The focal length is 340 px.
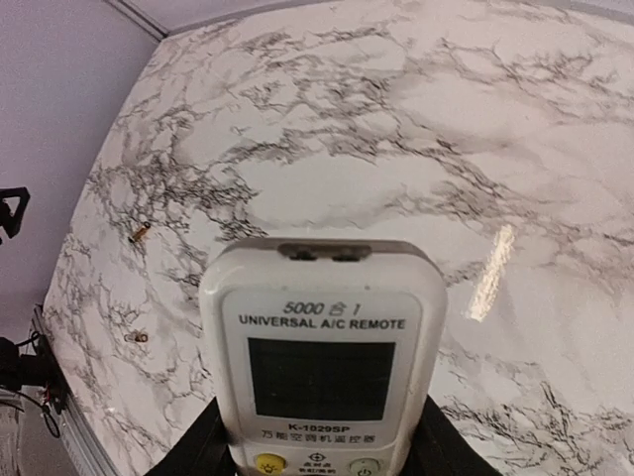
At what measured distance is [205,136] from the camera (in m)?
0.419

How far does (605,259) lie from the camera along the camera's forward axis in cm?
17.0

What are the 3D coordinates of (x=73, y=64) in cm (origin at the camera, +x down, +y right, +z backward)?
(-37.7, -52.1, -56.6)

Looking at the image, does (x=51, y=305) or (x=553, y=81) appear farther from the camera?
(x=51, y=305)

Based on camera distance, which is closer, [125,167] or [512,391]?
[512,391]

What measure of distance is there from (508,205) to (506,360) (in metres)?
0.108

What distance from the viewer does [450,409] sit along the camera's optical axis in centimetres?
19.9

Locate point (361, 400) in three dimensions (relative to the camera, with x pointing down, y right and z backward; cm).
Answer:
(3.5, 1.1, -6.7)

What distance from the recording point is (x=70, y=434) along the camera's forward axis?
42.9cm

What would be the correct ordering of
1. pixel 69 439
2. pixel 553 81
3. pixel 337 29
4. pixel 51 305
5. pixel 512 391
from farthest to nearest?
pixel 51 305
pixel 69 439
pixel 337 29
pixel 553 81
pixel 512 391

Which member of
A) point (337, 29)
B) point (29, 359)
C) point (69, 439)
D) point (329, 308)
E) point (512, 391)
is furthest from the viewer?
point (29, 359)

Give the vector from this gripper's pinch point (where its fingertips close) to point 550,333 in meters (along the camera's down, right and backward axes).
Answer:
(0.013, 0.156, -0.085)

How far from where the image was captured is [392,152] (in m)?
0.276

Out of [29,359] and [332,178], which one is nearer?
[332,178]

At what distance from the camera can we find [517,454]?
16.4 centimetres

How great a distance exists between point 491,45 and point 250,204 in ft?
0.938

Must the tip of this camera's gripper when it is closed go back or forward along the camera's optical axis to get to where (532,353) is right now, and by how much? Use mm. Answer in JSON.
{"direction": "forward", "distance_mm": 88}

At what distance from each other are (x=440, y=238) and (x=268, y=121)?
22.8cm

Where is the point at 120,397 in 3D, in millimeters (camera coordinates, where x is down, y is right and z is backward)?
(217, -253, -375)

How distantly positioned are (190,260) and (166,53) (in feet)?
1.615

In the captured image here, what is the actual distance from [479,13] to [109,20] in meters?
0.768

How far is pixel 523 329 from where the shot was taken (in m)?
0.190

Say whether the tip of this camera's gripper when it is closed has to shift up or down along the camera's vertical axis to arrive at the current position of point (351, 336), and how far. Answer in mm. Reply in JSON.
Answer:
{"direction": "up", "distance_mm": 32}

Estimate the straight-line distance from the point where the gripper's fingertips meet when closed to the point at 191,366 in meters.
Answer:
0.274

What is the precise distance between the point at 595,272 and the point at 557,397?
8.6 cm

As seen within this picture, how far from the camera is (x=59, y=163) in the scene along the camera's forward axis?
0.611 meters

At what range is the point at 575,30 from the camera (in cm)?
21.0
